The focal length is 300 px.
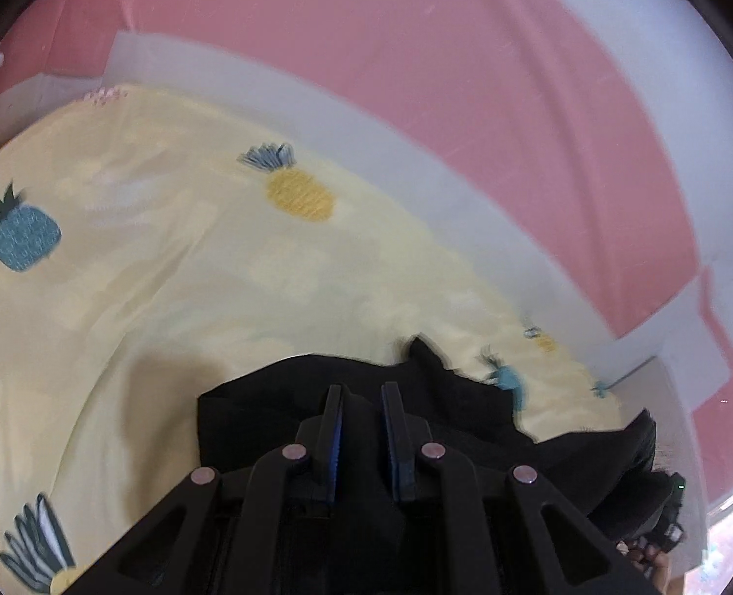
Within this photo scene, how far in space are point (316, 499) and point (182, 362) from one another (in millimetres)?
225

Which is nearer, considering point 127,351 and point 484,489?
point 484,489

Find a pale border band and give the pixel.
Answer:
[414,173]

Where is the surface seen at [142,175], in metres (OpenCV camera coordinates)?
(-0.289, -0.164, 0.288)

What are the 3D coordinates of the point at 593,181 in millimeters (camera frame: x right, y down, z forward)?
(479, -253, 468)

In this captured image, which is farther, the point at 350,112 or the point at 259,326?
the point at 350,112

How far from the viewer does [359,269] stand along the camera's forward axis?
17.11 inches

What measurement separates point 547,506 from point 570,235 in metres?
0.693

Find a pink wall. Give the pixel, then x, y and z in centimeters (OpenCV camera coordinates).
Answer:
[463, 76], at (16.4, -37.5, 38.6)

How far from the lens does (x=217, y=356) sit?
0.252 metres

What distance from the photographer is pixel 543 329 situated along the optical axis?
760mm

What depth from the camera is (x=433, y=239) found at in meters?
0.595

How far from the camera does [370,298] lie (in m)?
0.418

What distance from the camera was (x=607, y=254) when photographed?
0.577 metres

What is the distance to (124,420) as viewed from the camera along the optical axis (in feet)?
0.533

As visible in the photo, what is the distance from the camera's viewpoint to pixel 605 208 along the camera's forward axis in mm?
501

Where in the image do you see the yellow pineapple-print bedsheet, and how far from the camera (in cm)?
(179, 271), 27.1 cm

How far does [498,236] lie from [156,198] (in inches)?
24.10

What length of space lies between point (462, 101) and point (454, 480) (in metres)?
0.543

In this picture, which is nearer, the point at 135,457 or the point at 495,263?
the point at 135,457
